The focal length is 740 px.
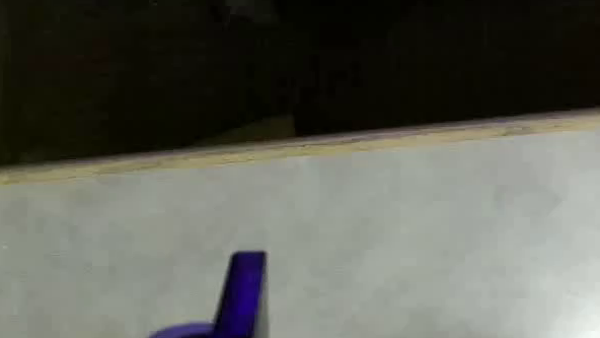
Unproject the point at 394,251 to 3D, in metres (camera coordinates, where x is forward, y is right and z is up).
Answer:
(0.560, 0.072, -0.063)

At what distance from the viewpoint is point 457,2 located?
1198 mm

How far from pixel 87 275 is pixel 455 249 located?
0.980 ft

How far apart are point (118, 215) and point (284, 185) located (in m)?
0.14

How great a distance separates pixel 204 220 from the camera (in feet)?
1.93

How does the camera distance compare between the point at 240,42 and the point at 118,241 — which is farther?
the point at 240,42

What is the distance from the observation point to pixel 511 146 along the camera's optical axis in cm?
53.1

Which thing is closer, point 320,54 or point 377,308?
point 377,308

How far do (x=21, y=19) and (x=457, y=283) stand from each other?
1068mm

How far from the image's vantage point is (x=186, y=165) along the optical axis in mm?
583

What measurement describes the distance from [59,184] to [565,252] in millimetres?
397

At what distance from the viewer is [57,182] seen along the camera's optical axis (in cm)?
60.8

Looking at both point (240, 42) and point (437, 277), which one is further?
point (240, 42)

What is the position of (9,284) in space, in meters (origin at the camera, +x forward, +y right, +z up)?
(0.632, -0.242, -0.097)

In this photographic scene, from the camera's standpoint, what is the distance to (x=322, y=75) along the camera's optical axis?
4.138 feet

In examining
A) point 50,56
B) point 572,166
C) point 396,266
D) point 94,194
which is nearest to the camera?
point 572,166

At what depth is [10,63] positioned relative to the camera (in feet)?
4.51

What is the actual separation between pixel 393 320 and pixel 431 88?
2.361ft

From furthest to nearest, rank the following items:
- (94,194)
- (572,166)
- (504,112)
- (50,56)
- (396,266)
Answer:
(50,56)
(504,112)
(94,194)
(396,266)
(572,166)

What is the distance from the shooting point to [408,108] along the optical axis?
1.24 metres

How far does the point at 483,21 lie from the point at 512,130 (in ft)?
2.34

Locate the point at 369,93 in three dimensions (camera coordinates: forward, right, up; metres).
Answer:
(1.250, 0.118, 0.126)

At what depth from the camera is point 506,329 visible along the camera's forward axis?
0.55 m
